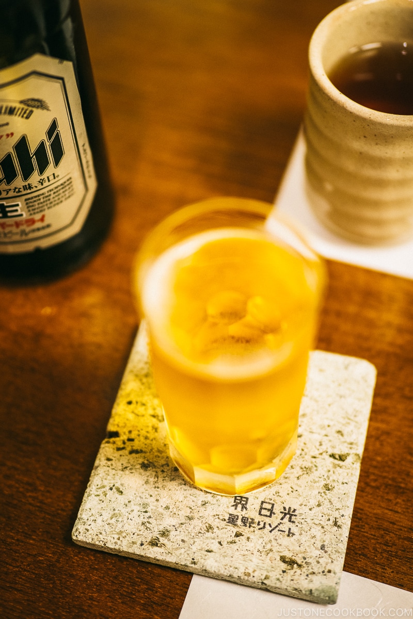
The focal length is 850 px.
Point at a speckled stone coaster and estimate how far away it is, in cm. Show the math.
Position in the image: (233, 526)
Edge pixels: (82, 504), (357, 477)
Apparent size = √((357 − 82)² + (504 − 477)²) = 276 px
Real size ≈ 9.4 cm
Distance from the camera = focal length × real size ÷ apparent size = 850 × 9.4 ÷ 276 = 28.9 cm
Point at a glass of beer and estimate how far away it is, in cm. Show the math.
Position in the image: (230, 338)
Edge pixels: (223, 197), (233, 494)
Apparent size = √((233 − 223)² + (494 − 197)²) = 297 px
Real size ≈ 9.5 cm
Distance from the camera = focal length × real size ÷ apparent size = 850 × 9.5 ÷ 297 = 27.2 cm
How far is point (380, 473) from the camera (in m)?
0.30
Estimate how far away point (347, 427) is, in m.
0.30
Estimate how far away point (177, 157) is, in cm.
38.1
